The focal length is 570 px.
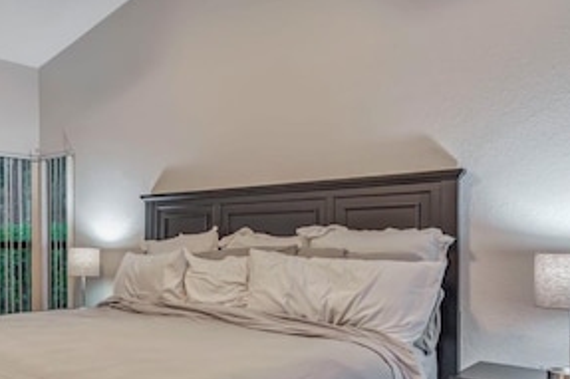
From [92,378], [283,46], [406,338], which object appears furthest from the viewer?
[283,46]

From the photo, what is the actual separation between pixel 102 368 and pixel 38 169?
356cm

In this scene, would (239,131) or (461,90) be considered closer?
(461,90)

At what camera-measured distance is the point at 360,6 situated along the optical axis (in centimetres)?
347

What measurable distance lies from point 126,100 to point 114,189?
2.29 ft

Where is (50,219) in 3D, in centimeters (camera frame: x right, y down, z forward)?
(-206, 25, 475)

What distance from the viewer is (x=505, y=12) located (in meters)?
3.06

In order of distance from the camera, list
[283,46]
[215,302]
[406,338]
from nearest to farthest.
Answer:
[406,338] < [215,302] < [283,46]

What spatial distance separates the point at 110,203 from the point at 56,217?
2.22 feet

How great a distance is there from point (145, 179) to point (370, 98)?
5.73 ft

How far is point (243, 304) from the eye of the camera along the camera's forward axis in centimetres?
298

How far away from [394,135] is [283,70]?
2.74 ft

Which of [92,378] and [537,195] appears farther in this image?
[537,195]

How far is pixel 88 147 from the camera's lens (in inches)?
179

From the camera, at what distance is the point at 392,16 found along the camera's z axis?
337cm

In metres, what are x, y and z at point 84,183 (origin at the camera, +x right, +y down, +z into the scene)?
(-1.68, -0.06, 4.57)

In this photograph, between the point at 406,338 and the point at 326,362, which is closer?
the point at 326,362

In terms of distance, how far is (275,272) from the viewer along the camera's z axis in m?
2.94

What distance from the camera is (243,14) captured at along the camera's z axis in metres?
3.87

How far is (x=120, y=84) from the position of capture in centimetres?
440

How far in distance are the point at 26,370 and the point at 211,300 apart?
1.47 meters

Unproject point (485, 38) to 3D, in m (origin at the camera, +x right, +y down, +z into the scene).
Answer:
(0.90, -0.70, 3.10)

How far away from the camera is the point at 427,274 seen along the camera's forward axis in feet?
8.79
